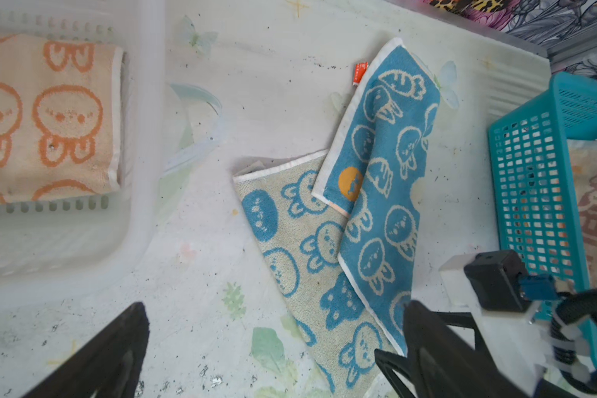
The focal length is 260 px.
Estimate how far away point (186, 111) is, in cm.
28.0
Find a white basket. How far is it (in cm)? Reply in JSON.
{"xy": [4, 256], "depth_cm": 21.3}
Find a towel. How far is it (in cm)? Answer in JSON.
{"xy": [298, 227], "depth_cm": 30.4}
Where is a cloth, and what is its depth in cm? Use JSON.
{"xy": [19, 103], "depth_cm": 21.3}
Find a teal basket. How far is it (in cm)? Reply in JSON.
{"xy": [584, 109], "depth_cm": 42.2}
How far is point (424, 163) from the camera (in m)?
0.368
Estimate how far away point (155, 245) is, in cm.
25.2
